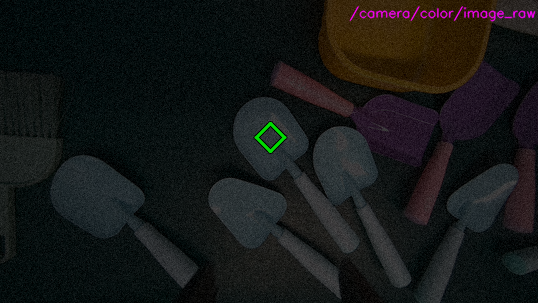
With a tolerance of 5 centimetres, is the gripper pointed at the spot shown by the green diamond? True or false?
True
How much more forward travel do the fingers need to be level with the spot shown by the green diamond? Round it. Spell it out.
Sixteen centimetres
